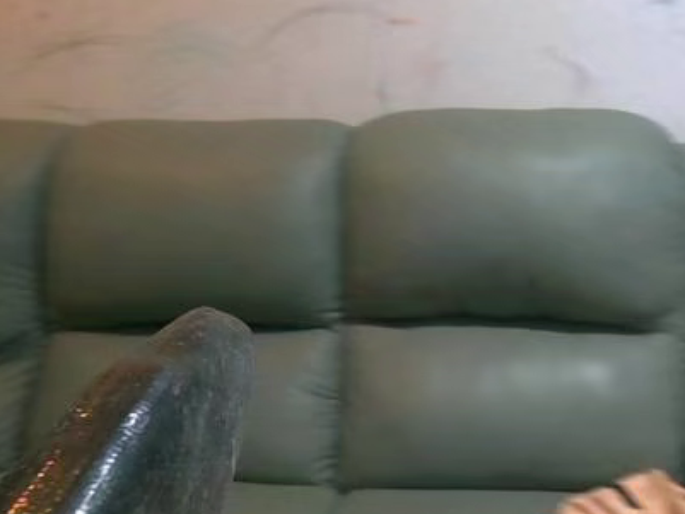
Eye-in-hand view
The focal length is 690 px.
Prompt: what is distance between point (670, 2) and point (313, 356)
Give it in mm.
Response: 822 mm.

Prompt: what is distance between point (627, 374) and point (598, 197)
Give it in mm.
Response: 248 mm.

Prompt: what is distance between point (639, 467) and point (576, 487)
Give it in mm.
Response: 90 mm.

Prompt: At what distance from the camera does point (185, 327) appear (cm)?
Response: 9.1 cm.

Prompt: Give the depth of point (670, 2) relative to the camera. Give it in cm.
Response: 112.6 cm.

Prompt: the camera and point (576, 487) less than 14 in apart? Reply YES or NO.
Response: NO.

